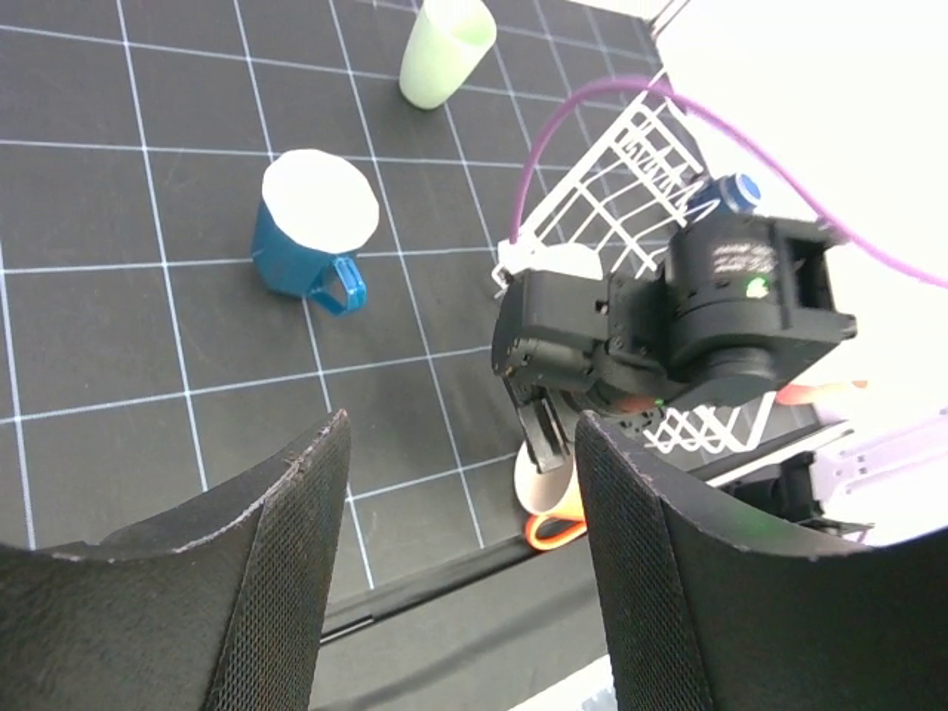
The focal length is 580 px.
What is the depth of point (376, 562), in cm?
46.5
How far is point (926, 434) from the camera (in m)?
0.425
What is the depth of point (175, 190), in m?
0.485
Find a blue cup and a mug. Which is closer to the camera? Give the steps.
Blue cup: at (317, 215), depth ≈ 41.1 cm
Mug: at (548, 495), depth ≈ 52.7 cm
Depths: 41.1 < 52.7
Closer to the camera: blue cup
